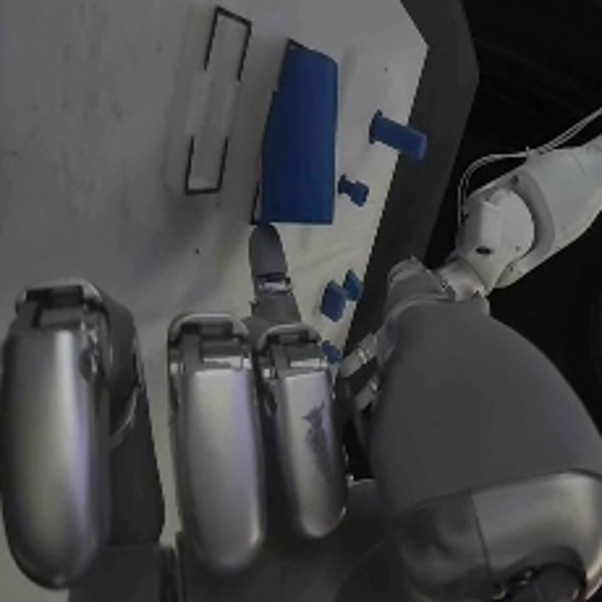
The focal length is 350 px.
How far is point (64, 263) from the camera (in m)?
0.092
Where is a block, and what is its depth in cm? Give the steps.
Position in the image: (297, 132)
Endpoints: (266, 131), (336, 135)
Size in pixels = √((336 - 266)² + (135 - 131)²) = 70 px
Real size ≈ 3.0 cm
Depth = focal length · real size / size in pixels = 350 · 3.0 / 70 = 15.0 cm
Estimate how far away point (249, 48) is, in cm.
11.8
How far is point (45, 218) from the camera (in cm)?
8.2
